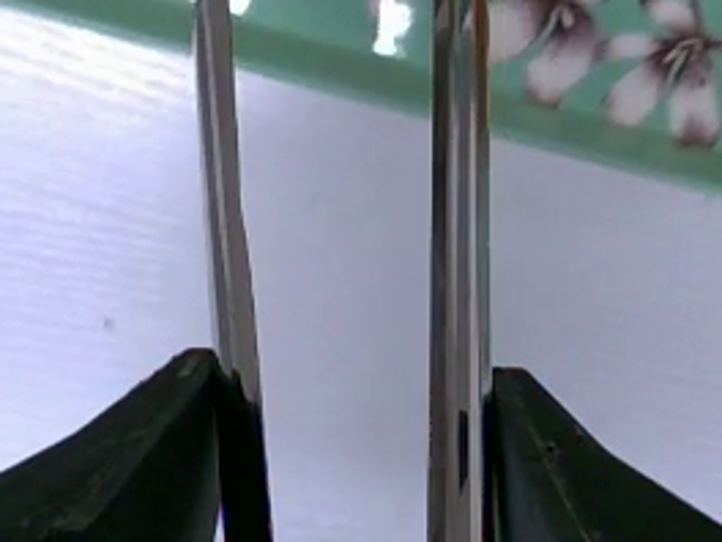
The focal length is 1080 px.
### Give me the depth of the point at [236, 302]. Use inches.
About 11.5 inches

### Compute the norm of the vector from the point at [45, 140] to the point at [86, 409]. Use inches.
About 2.9 inches

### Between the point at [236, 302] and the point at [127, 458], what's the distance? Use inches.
About 7.5 inches

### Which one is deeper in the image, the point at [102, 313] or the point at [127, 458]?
The point at [102, 313]

